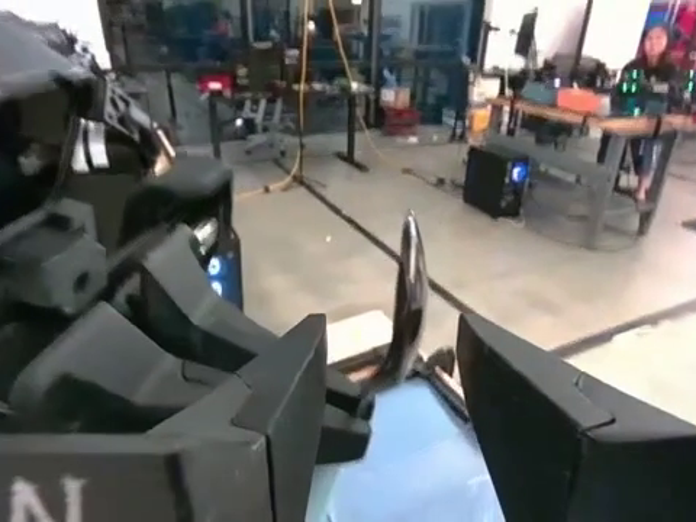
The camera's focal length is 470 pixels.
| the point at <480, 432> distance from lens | 9.2 centimetres |
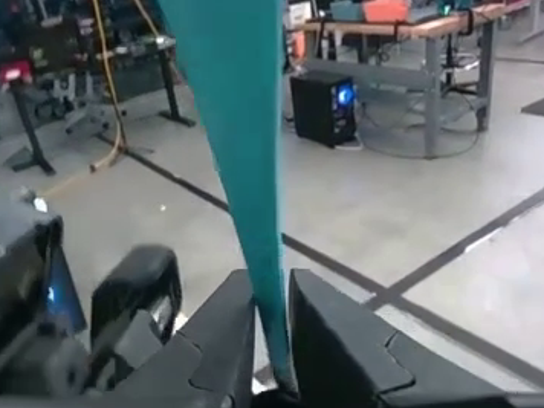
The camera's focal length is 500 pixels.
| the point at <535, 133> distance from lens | 343.6 centimetres |
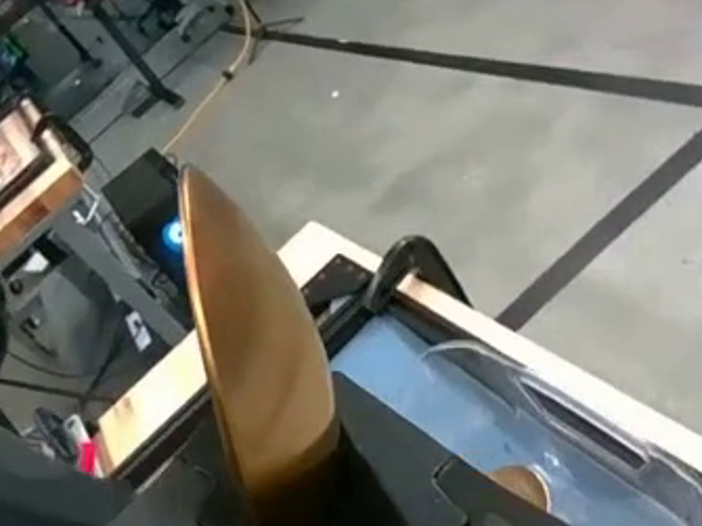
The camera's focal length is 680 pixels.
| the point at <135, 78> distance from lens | 472.8 centimetres |
